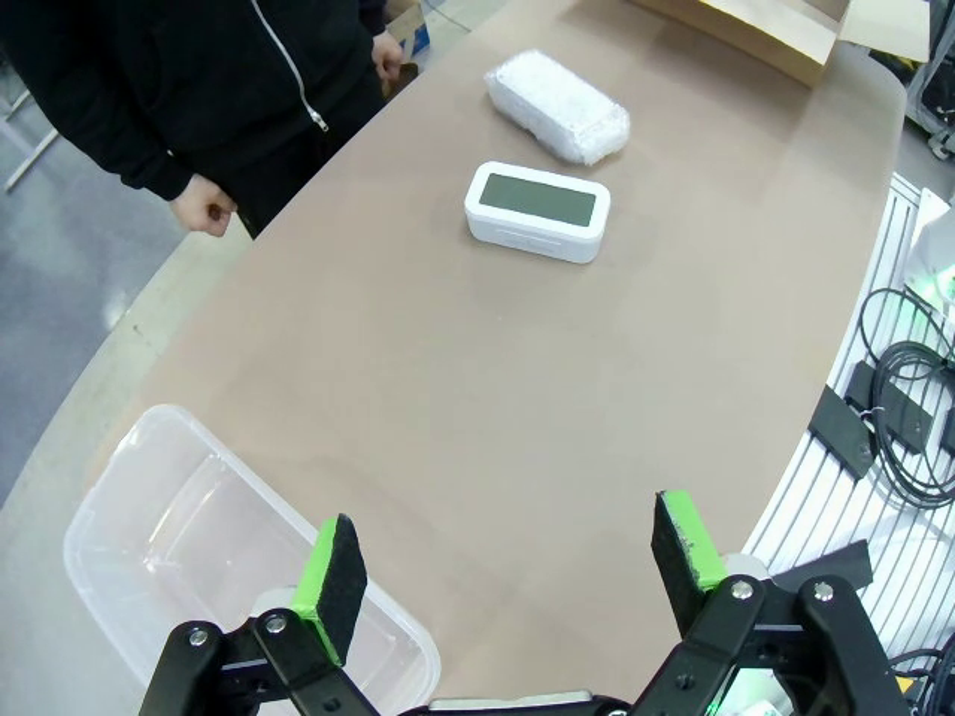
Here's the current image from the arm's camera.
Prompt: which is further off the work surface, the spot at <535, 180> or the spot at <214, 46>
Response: spot at <214, 46>

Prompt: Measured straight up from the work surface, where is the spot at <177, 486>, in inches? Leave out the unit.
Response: 0.7

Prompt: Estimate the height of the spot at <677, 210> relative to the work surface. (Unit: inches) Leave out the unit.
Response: 0.0

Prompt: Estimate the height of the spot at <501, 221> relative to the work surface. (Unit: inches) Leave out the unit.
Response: 1.7

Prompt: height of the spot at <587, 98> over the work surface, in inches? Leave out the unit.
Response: 2.1

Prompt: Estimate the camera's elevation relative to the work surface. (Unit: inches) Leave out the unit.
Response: 18.7

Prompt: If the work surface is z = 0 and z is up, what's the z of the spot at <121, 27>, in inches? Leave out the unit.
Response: 9.0

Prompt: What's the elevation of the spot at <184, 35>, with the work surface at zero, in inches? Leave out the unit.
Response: 7.1

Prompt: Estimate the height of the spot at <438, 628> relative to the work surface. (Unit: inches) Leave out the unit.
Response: 0.0

